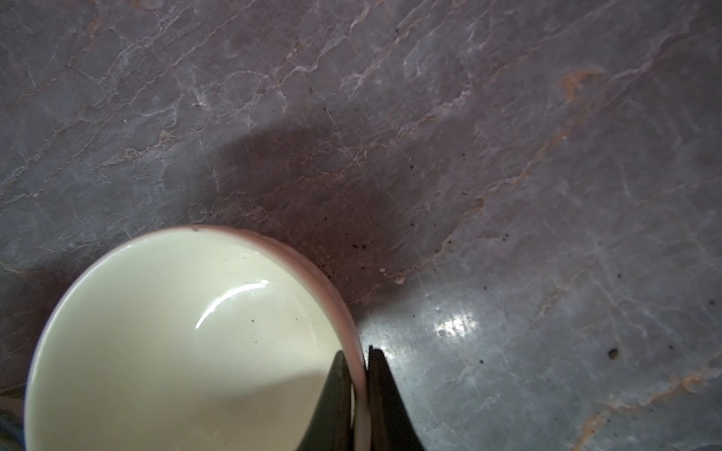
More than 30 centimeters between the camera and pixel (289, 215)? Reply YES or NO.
NO.
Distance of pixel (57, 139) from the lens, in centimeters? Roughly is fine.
15 centimeters.
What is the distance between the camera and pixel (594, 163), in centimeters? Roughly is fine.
12 centimeters.
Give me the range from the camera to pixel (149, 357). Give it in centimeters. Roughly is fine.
11 centimeters.
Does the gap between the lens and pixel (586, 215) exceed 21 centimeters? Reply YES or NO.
NO.
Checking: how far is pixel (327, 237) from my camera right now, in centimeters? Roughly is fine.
14 centimeters.
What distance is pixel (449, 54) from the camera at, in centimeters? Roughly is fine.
13 centimeters.
